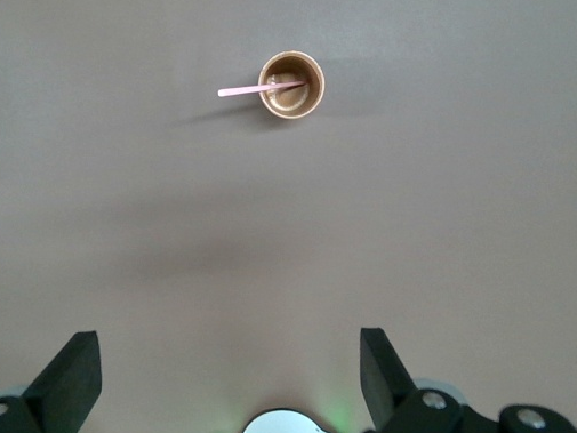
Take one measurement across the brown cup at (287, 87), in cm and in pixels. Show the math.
Physical size ≈ 9.7 cm
Edges: (267, 108), (315, 60)
Size in the image = √((315 - 267)² + (108 - 60)²) = 68 px
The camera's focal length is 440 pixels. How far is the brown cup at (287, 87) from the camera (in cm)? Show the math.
Depth = focal length · physical size / size in the image = 440 · 9.7 / 68 = 62.8 cm
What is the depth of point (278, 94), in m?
0.646
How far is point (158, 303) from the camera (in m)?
0.725
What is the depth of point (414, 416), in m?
0.099
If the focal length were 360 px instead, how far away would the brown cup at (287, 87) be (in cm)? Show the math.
Depth = focal length · physical size / size in the image = 360 · 9.7 / 68 = 51.4 cm
